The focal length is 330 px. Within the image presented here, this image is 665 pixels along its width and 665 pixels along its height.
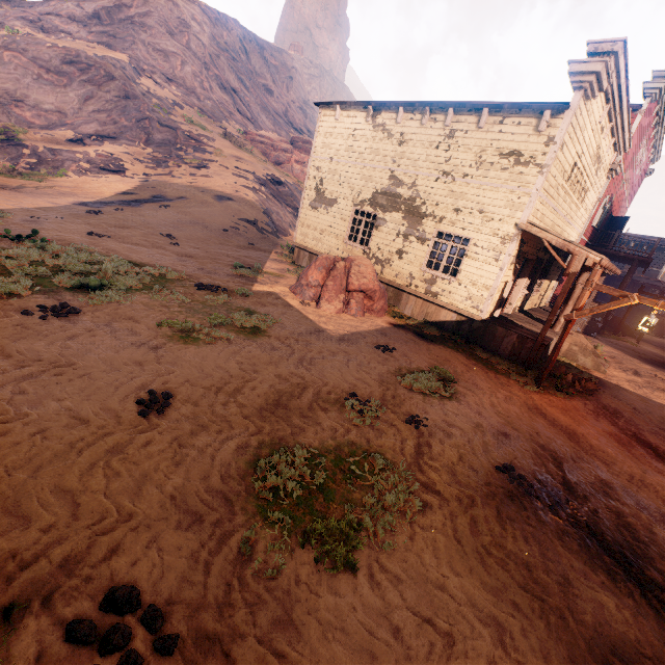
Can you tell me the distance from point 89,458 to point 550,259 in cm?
1707

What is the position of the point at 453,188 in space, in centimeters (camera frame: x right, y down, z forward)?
(413, -491, 1134)

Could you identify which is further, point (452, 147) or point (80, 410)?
point (452, 147)

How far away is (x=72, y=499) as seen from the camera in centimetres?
319

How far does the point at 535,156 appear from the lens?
9.69 metres

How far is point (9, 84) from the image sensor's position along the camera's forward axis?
88.7 feet

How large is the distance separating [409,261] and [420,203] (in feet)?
6.91

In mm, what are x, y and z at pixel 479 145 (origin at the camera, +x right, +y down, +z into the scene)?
(4716, -5982, 10664)

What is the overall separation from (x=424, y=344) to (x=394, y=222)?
17.7ft

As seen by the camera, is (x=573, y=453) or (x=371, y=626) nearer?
(x=371, y=626)

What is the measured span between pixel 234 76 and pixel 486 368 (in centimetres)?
5402

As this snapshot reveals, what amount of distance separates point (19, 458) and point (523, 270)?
47.4ft

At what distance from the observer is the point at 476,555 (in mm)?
3803

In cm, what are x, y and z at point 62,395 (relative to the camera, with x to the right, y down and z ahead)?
(-360, 84, 444)

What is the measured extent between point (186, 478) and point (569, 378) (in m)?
10.4

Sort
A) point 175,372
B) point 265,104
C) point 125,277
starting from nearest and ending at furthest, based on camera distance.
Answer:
1. point 175,372
2. point 125,277
3. point 265,104

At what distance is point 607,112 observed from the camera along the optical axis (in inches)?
451

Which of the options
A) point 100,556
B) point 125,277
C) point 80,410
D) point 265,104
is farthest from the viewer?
point 265,104

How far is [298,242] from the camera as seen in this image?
658 inches

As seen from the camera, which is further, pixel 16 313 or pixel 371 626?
pixel 16 313

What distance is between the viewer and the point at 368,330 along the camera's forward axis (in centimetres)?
1018

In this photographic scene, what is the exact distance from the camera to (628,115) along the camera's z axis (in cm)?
1230

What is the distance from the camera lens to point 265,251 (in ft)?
59.3
